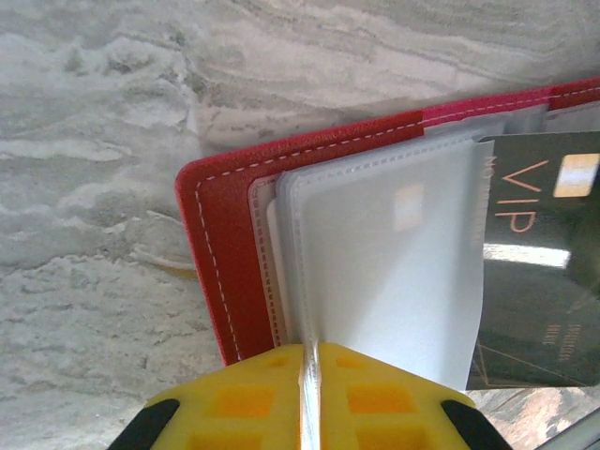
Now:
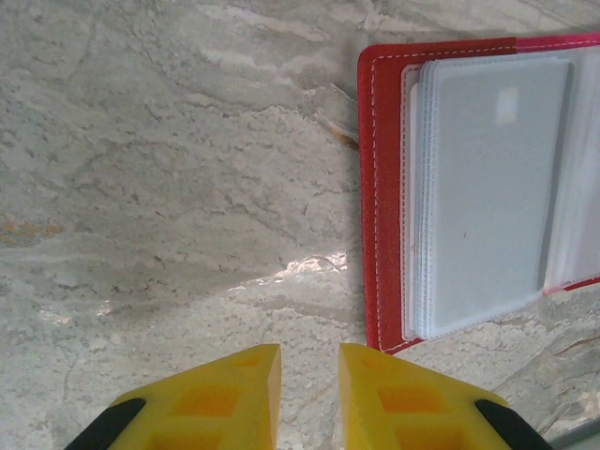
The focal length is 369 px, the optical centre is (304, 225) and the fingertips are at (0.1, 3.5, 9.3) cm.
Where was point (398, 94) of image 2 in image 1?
[249, 217]
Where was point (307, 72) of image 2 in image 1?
[105, 204]
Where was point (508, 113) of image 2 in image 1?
[411, 215]
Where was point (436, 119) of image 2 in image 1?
[301, 248]
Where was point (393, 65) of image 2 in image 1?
[233, 182]
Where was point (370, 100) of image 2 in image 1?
[203, 235]
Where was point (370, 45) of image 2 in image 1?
[192, 161]
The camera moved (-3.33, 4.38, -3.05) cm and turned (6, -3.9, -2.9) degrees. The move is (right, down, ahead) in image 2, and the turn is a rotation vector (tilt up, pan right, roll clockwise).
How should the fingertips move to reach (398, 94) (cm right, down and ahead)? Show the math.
Same point in image 1: (249, 217)
Lens distortion: small
Corrected for the turn = (249, 217) rotated by (-6, 3.9, 2.9) degrees = (274, 253)
Disparity in y = 253 - 94 = 159 px
Pixels from centre = 253 - 225 = 28 px
Depth = (focal length × move down - pixels from centre × move ahead) / disparity = (369 × 4.38 - 28 × (-3.05)) / 159 = (1616.22 - (-85.4)) / 159 = 1701.62 / 159 = 10.7 cm
Right of the camera = (x - centre x) × depth / focal length = (398 - 304) × 10.7 / 369 = 2.7 cm
Down from the camera = (y - centre y) × depth / focal length = (94 - 225) × 10.7 / 369 = -3.8 cm
Offset = (right, down, depth) - fingertips = (2.7, -3.8, 10.7) - (0.1, 3.5, 9.3) = (2.6, -7.3, 1.4) cm
Between the fingers? no
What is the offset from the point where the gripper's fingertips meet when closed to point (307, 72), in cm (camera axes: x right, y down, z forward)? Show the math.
Same point in image 1: (105, 204)
Lens distortion: small
Corrected for the turn = (105, 204) rotated by (-6, 3.9, 2.9) degrees = (137, 234)
Disparity in x = 137 - 307 = -170 px
Pixels from centre = 137 - 304 = -167 px
Depth = (focal length × move right - pixels from centre × move ahead) / disparity = (369 × (-3.33) - (-167) × (-3.05)) / (-170) = (-1228.77 - 509.35) / (-170) = -1738.12 / (-170) = 10.2 cm
Right of the camera = (x - centre x) × depth / focal length = (307 - 304) × 10.2 / 369 = 0.1 cm
Down from the camera = (y - centre y) × depth / focal length = (72 - 225) × 10.2 / 369 = -4.2 cm
Offset = (right, down, depth) - fingertips = (0.1, -4.2, 10.2) - (0.1, 3.5, 9.3) = (0.0, -7.7, 0.9) cm
Between the fingers? no
